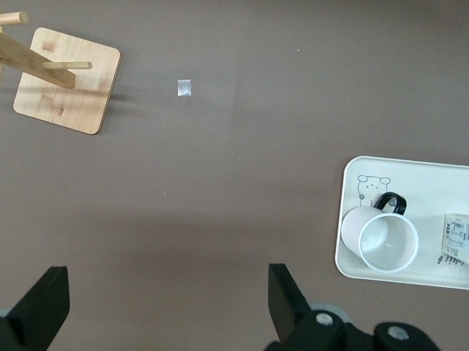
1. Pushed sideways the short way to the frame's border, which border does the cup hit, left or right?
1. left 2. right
2. right
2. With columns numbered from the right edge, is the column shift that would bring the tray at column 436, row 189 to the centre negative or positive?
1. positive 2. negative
1. positive
